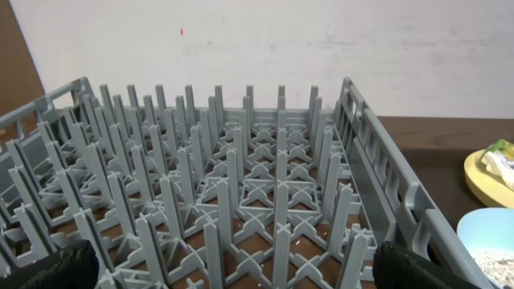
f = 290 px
**remaining end effector advance to the light blue bowl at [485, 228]? I need it in metres. Answer in JSON.**
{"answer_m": 0.153}

**How far laterally do the gripper fingers have to travel to be aligned with the yellow plate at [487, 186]? I need it in metres. Answer in JSON. Positive means right.**
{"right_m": 0.329}

**How far in the gripper's pointing direction does the yellow plate lie beyond the fingertips? I need it in metres. Answer in JSON.**
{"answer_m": 0.243}

**what's the side-to-side gap from the fingers to the light blue bowl
I need it in metres. Answer in JSON. Positive means right.**
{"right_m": 0.251}

